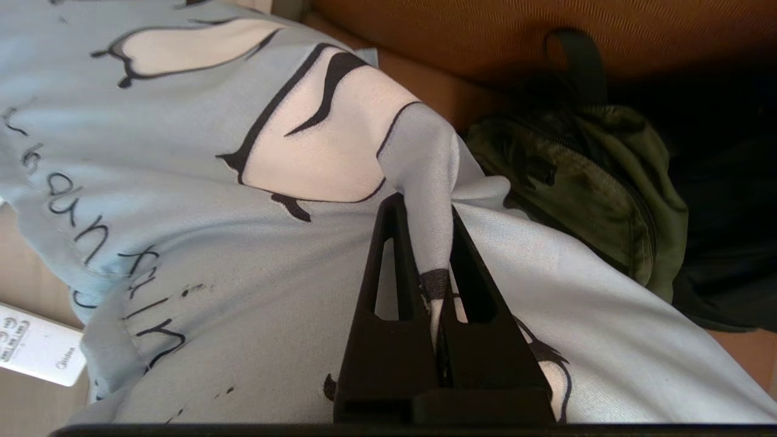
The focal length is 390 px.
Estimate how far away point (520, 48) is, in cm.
37.9
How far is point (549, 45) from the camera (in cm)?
34.9
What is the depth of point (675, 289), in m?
0.418
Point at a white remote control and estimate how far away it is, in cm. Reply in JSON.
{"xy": [36, 352], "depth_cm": 35.7}
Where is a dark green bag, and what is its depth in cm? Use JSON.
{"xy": [595, 181], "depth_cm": 35.5}
